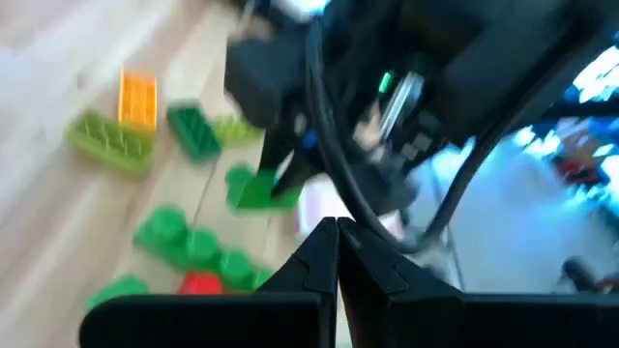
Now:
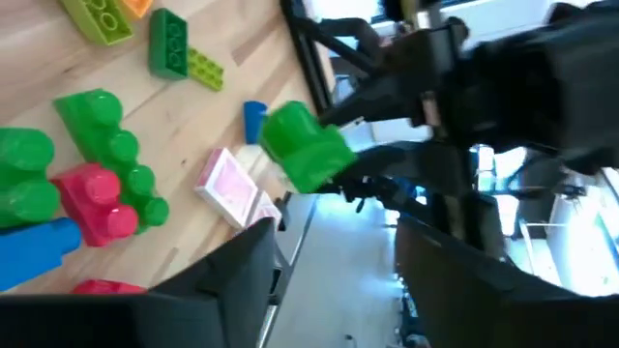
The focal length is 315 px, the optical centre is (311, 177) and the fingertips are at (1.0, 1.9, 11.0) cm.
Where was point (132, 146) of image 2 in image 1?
[210, 242]
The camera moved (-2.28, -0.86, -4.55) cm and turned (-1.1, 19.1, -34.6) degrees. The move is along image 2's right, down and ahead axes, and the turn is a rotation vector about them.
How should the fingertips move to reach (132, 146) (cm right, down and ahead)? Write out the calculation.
Same point in image 1: (210, 242)
Lens distortion: small
With the camera's turn undone = (210, 242) rotated by (1.1, -19.1, 34.6) degrees = (59, 131)
Disparity in x = 59 − 132 = -73 px
Pixels from centre = 59 − 311 = -252 px
Depth = (focal length × move right − pixels from centre × move ahead) / disparity = (315 × (-2.28) − (-252) × (-4.55)) / (-73) = (-718.2 − 1146.6) / (-73) = -1864.8 / (-73) = 25.5 cm
Right of the camera ≈ -14.6 cm
Down from the camera ≈ -2.5 cm
From the fingertips = (right, down, depth) − fingertips = (-14.6, -2.5, 25.5) − (1.0, 1.9, 11.0) = (-15.6, -4.4, 14.5) cm
If I closed now, would that point be between the fingertips? no
